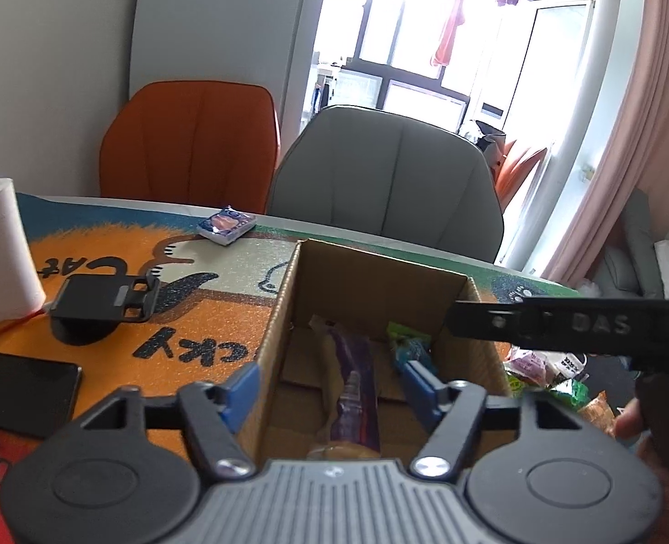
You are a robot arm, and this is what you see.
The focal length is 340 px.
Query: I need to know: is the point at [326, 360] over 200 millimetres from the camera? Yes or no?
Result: Yes.
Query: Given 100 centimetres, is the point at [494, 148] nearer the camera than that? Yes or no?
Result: No.
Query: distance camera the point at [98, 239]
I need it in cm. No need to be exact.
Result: 38 centimetres.
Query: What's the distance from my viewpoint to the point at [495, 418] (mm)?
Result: 85 millimetres.
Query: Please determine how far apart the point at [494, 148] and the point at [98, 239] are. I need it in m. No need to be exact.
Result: 1.84 metres.
